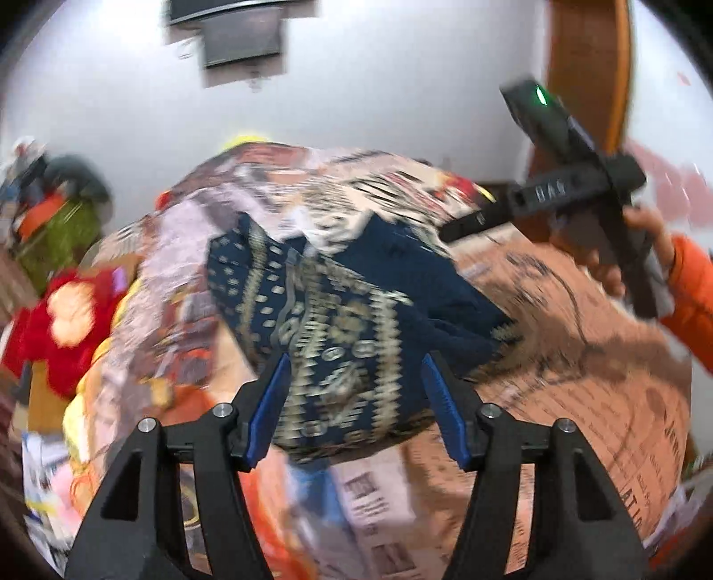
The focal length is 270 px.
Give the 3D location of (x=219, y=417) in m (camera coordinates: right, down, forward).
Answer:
(-0.042, 0.040, 0.070)

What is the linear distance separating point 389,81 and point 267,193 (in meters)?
1.226

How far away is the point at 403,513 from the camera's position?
0.150m

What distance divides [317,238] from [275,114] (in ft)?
3.919

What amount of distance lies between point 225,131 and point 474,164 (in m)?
1.735

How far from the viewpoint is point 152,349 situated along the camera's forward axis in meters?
0.274

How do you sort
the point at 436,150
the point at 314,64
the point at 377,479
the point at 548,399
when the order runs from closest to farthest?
the point at 377,479
the point at 548,399
the point at 314,64
the point at 436,150

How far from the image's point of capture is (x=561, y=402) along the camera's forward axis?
0.197m

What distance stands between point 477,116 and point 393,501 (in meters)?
2.102

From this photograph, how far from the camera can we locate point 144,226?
717mm

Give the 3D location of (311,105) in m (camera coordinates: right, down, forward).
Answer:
(-0.248, -0.967, 1.203)

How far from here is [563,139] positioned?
134mm

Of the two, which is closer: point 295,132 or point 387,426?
point 387,426

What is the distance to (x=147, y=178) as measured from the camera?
108.1cm

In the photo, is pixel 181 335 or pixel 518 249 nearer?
pixel 181 335

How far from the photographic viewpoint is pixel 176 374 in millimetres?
261

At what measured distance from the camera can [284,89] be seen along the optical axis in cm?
109.5

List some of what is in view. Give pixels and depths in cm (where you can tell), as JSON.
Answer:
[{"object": "wooden door", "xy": [584, 67]}, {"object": "printed bedspread", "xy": [579, 357], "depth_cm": 23.8}]
